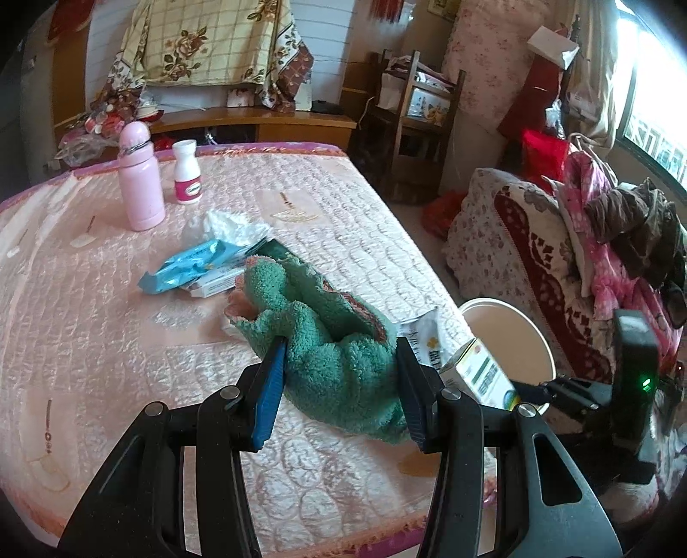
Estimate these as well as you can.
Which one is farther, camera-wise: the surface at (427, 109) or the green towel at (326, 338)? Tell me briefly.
It's the surface at (427, 109).
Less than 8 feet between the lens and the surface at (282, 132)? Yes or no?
yes
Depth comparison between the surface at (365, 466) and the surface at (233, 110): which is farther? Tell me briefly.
The surface at (233, 110) is deeper.
